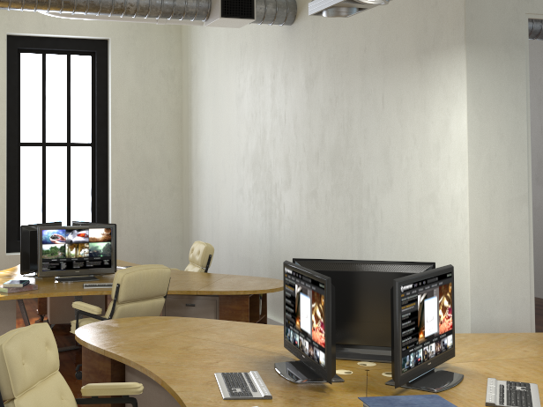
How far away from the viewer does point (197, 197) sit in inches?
461

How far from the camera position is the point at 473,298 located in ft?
20.0

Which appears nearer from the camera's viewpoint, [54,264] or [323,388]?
[323,388]

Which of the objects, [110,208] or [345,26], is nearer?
[345,26]

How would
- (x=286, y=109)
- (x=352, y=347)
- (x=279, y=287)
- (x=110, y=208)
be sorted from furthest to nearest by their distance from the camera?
1. (x=110, y=208)
2. (x=286, y=109)
3. (x=279, y=287)
4. (x=352, y=347)

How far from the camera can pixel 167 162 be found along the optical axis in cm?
1223

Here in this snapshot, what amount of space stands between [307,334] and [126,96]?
8.45 meters

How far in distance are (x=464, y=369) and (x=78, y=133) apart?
16.6 m

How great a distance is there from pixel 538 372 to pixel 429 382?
0.72 m

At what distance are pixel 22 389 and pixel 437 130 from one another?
3.96m

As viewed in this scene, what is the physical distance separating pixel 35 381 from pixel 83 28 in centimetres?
877

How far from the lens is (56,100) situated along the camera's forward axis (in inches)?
760

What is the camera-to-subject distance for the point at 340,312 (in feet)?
15.3

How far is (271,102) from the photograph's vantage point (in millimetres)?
9182

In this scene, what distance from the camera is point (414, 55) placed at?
660cm

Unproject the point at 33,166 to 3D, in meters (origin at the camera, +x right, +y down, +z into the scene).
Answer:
(-5.93, -0.90, 18.97)

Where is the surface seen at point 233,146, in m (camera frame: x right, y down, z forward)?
(-0.51, -0.75, 10.33)

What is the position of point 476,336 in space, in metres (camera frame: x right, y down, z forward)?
(1.30, 0.85, 5.34)

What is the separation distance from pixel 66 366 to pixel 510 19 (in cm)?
489

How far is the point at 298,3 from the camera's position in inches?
335

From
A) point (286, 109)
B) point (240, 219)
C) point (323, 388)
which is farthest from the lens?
point (240, 219)

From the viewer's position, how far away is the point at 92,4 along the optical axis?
25.0ft

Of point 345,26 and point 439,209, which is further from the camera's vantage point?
point 345,26
